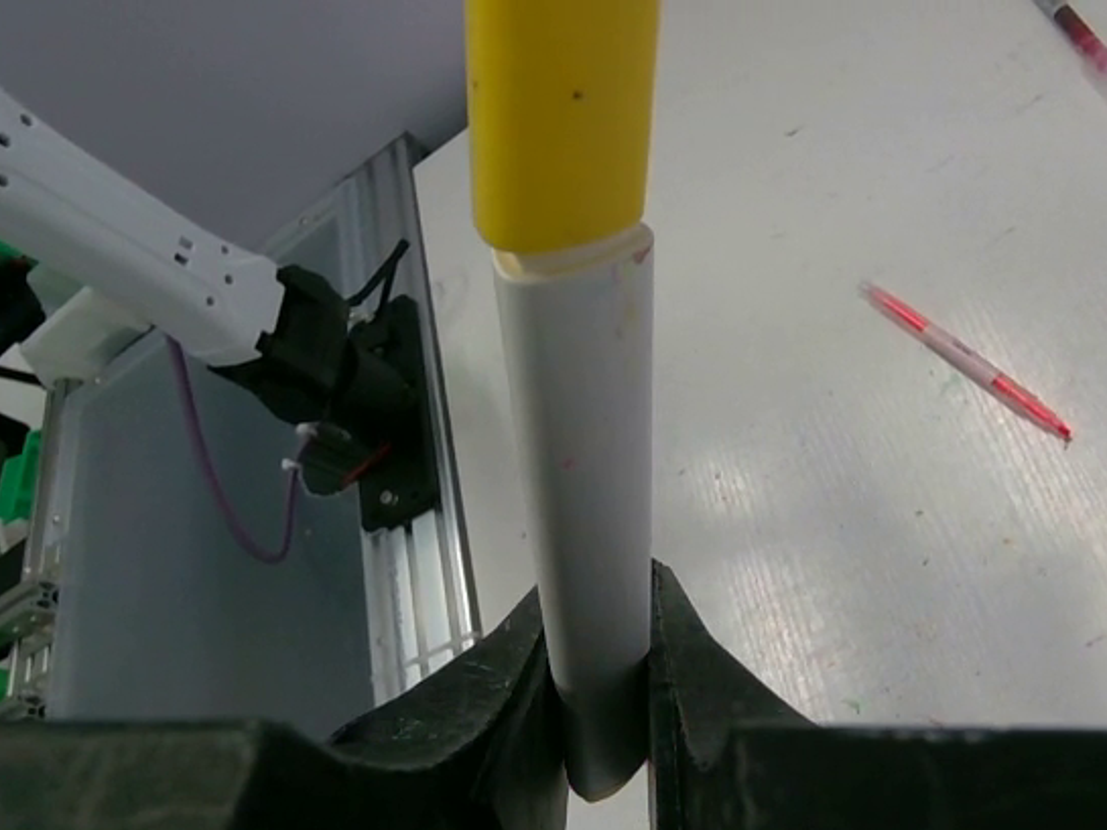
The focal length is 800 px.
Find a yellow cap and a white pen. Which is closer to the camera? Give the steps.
Yellow cap: at (561, 122), depth ≈ 5.2 cm
White pen: at (577, 467), depth ≈ 7.5 cm
Depths: 5.2 < 7.5
Answer: yellow cap
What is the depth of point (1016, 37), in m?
0.465
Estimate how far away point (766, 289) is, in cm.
49.7
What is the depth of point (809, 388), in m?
0.460
